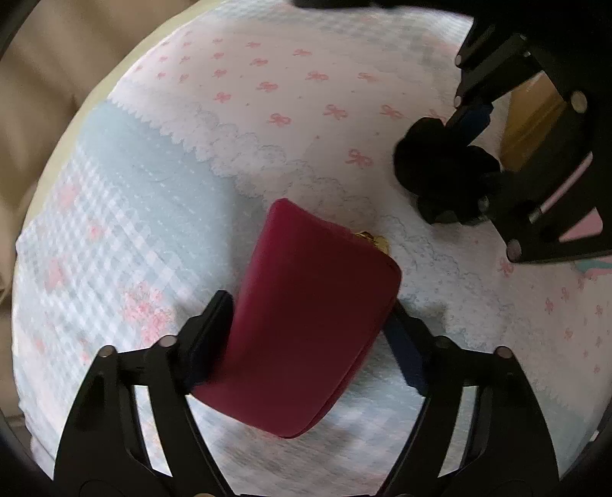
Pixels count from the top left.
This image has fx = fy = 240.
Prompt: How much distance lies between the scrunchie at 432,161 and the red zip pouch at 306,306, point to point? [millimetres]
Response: 88 mm

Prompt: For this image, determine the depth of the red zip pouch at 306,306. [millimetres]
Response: 77 mm

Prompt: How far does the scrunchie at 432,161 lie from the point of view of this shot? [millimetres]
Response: 98 mm

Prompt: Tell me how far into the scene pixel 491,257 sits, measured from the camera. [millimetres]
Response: 104 mm

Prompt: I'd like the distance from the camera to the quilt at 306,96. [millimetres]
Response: 133 mm

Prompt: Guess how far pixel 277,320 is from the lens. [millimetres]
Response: 76 mm

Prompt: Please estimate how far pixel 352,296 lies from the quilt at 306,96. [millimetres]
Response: 125 mm

